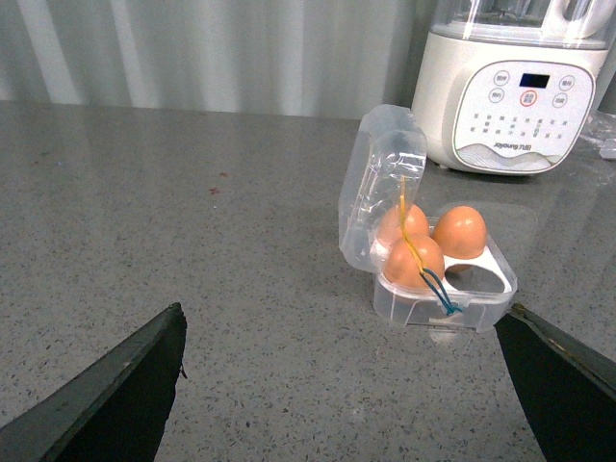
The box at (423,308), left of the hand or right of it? I'd say right.
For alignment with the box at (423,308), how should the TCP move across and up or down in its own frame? It's 7.1 cm right and 10.4 cm down in the gripper's frame.
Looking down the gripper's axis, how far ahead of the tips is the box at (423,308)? 12.5 cm ahead.
